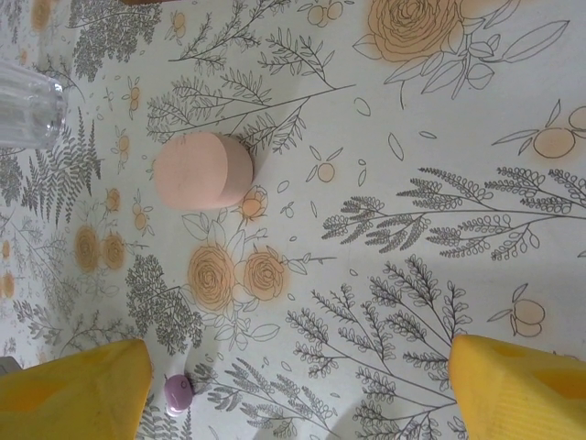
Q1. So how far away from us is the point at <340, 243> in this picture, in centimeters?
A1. 17

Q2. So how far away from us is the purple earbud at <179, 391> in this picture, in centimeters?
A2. 22

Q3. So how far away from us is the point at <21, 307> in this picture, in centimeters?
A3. 37

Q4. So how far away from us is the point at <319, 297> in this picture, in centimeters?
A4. 18

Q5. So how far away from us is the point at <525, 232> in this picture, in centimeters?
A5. 13

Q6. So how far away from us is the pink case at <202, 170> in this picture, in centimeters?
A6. 18

